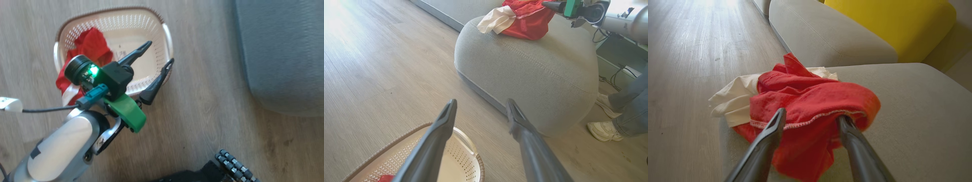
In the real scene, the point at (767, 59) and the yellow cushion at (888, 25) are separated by 90 cm, point to point.
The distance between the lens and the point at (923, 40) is 73 cm.
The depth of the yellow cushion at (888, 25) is 84 cm.
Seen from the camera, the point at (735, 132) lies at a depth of 21 cm.
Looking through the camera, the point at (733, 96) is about 20 cm away.
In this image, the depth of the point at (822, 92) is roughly 13 cm.
